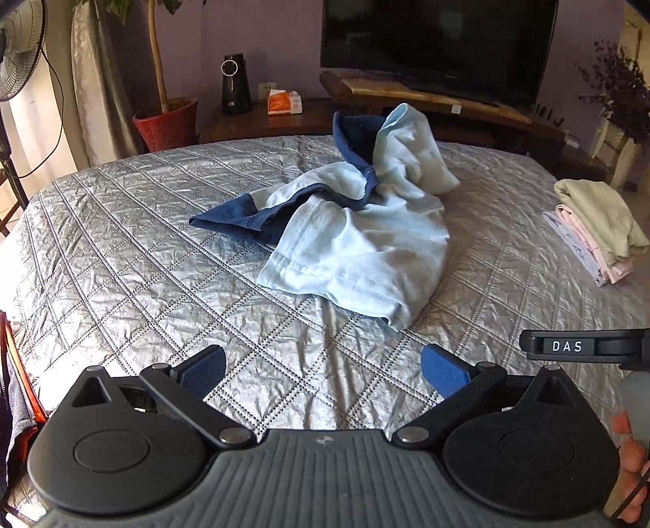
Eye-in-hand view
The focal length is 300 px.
From the camera, how far is point (292, 33)? Answer: 100.2 centimeters
Is point (260, 310) more remote from the camera than point (389, 118)? Answer: no
What's the depth to point (251, 383)? Answer: 23.7 centimeters
Between point (317, 186) and point (292, 33), how far is it? Answer: 117.8 centimeters
Please estimate how far point (389, 118) lies from point (260, 310). Answer: 33.0 centimeters
Point (337, 194) — depth? Answer: 34.6 centimeters
distance camera point (261, 300) Answer: 29.6 centimeters
